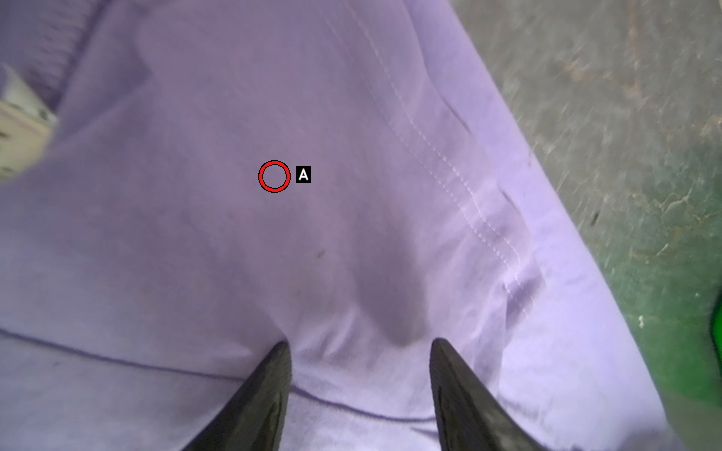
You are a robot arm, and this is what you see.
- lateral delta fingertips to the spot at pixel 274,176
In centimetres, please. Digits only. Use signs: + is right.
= -2.9
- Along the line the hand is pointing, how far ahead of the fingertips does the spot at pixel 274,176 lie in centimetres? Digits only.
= 2.3
